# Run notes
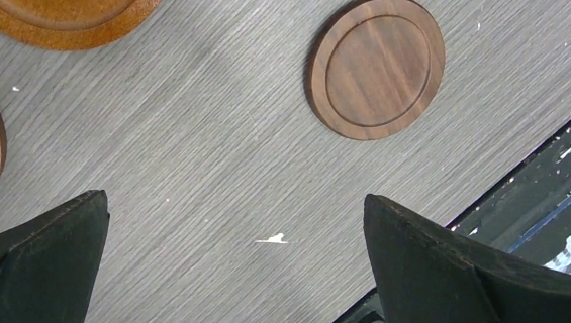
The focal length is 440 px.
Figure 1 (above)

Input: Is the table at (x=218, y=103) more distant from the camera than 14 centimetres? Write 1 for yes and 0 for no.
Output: 1
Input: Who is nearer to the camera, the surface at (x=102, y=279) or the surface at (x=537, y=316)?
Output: The surface at (x=537, y=316) is in front.
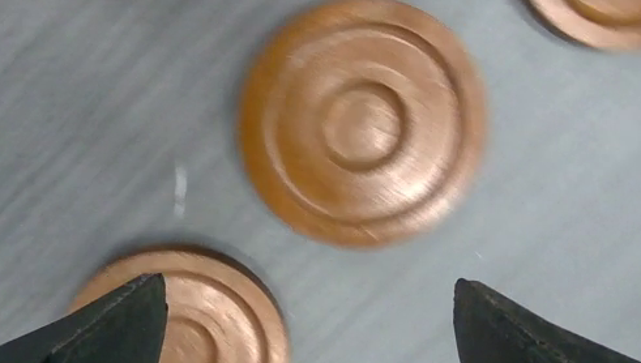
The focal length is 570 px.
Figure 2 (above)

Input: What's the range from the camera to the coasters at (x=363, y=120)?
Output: About 25 centimetres.
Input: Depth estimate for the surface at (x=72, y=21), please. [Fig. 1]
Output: The surface at (x=72, y=21) sits about 20 centimetres away.
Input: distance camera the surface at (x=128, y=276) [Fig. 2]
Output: Around 26 centimetres.
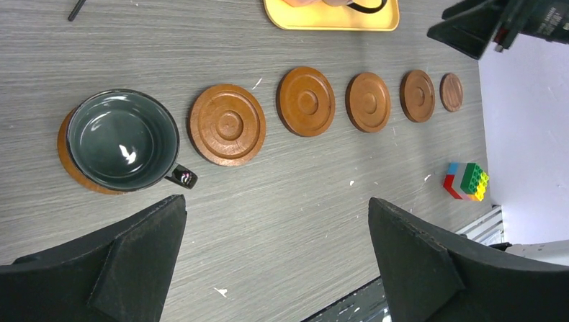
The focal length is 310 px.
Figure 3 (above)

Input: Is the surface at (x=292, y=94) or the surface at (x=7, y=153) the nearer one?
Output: The surface at (x=7, y=153) is nearer.
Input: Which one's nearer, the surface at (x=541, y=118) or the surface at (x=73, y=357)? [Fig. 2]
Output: Looks like the surface at (x=73, y=357).
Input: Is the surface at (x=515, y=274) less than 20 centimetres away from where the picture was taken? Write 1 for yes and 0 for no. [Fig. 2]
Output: 0
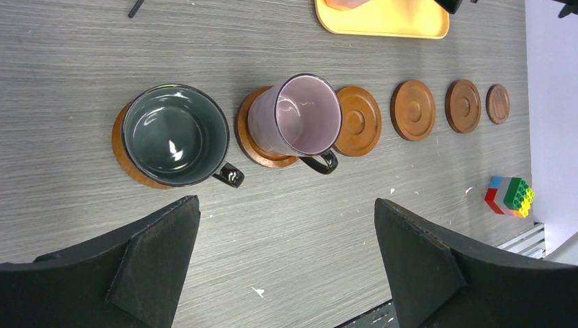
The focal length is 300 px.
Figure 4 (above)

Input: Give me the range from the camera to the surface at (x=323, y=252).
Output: Roughly 45 centimetres from the viewpoint.
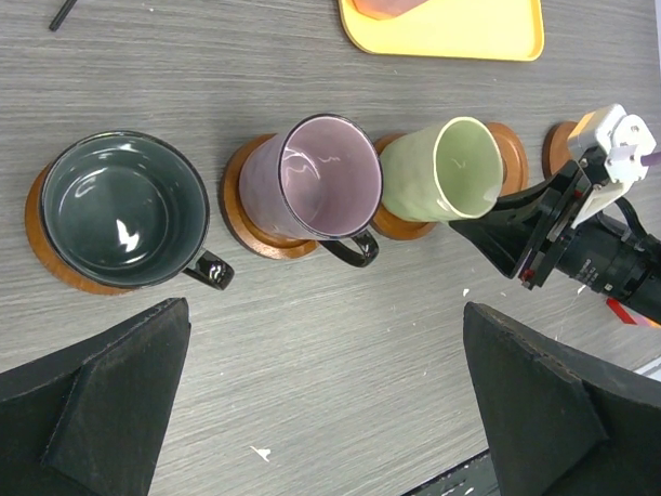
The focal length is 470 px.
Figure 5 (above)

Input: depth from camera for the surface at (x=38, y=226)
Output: The camera is 31 centimetres from the surface at (x=38, y=226).
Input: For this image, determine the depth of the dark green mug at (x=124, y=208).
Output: That's 34 centimetres.
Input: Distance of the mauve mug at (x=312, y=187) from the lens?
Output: It's 41 centimetres away.
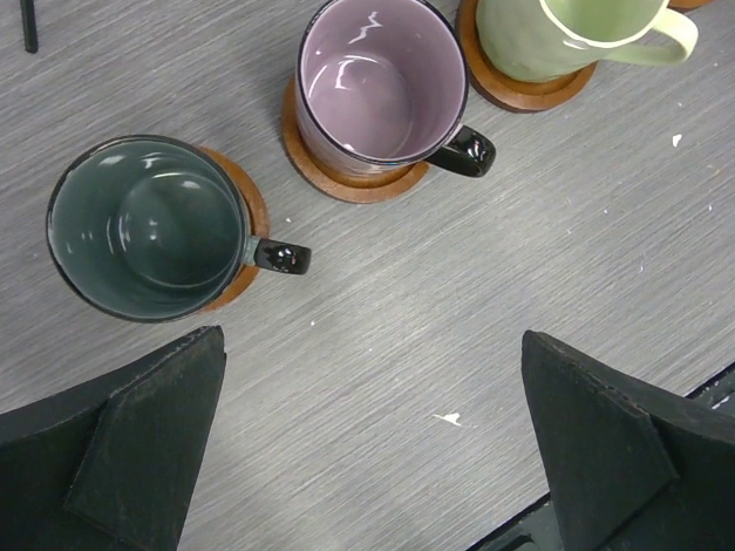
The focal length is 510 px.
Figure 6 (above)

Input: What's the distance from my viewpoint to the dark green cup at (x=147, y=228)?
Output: The dark green cup at (x=147, y=228) sits about 32 centimetres away.
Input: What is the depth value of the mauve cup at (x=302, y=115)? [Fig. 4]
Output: Somewhere near 40 centimetres.
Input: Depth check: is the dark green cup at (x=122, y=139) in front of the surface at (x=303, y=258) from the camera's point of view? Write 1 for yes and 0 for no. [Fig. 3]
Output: 1
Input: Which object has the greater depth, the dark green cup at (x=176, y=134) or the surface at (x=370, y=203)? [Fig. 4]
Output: The surface at (x=370, y=203).
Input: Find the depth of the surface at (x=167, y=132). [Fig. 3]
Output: Depth: 30 centimetres.
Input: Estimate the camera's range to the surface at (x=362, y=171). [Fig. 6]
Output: Close to 29 centimetres.
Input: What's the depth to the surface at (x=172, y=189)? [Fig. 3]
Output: 38 centimetres.
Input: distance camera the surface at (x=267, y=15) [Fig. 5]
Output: 41 centimetres or so.
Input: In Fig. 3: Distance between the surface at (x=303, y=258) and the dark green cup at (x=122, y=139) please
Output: I get 31 centimetres.
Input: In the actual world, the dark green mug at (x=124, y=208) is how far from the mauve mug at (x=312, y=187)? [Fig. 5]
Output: Roughly 16 centimetres in a straight line.
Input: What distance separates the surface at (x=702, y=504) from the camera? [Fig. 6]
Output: 6 centimetres, roughly.
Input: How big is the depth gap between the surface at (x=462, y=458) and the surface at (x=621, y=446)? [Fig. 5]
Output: 46 centimetres behind.
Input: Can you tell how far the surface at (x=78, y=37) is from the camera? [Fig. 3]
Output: 33 centimetres.
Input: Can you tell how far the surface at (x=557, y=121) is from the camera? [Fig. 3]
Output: About 73 centimetres.
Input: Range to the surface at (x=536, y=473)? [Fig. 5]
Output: It's 10 centimetres away.
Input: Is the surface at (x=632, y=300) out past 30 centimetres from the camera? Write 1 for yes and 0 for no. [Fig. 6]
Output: 1
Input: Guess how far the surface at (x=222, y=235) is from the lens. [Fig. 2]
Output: The depth is 27 centimetres.
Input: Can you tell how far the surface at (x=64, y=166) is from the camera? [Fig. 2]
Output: 25 centimetres from the camera.
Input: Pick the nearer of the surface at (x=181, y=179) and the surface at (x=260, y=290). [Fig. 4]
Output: The closer one is the surface at (x=181, y=179).
